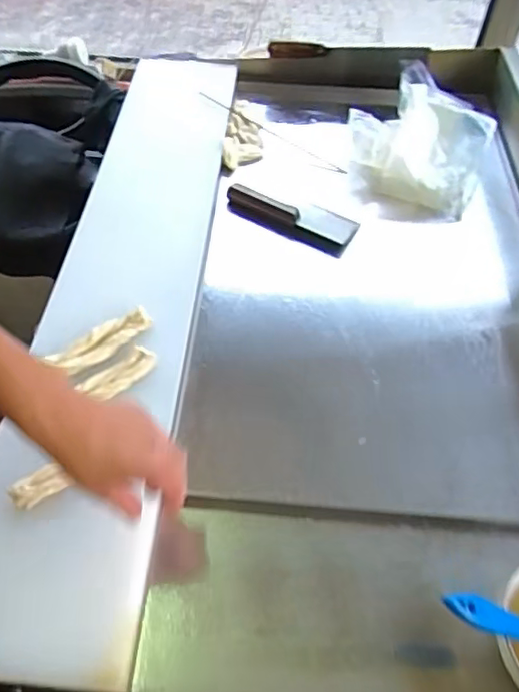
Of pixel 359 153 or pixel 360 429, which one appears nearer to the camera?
pixel 360 429

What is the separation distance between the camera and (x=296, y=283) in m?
0.963

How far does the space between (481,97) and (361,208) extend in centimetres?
36.7

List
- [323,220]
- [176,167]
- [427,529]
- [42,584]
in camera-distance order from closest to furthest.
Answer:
[42,584] < [427,529] < [323,220] < [176,167]

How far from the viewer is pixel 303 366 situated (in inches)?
27.34

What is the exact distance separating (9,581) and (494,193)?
831 millimetres

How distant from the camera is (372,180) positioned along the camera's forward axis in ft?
2.982

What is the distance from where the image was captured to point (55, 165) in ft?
3.320

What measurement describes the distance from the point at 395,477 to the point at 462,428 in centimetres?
10.2

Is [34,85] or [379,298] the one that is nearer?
[379,298]

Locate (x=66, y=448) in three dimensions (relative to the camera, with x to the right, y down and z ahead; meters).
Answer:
(-0.145, 0.076, 0.430)

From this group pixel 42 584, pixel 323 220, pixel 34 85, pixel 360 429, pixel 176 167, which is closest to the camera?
pixel 42 584

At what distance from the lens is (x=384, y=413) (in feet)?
2.128

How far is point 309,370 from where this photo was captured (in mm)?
690

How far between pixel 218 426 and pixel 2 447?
22.2 cm

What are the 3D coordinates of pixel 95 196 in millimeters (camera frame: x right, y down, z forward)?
(-282, -257, 992)

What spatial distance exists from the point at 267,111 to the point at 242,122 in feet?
0.475

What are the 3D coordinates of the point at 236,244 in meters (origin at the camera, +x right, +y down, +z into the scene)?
(-0.037, -0.162, 0.927)

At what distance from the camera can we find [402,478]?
0.596 metres

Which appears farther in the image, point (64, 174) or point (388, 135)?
point (64, 174)

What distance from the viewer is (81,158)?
3.337ft

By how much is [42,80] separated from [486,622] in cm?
119.4

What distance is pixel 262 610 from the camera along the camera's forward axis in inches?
20.66
